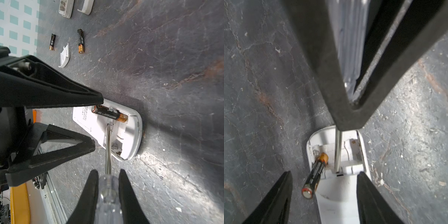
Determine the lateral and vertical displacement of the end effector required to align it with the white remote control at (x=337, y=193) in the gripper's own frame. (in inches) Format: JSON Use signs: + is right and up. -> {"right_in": 0.6, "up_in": -1.6}
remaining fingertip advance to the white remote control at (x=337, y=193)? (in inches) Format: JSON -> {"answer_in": 0.6}
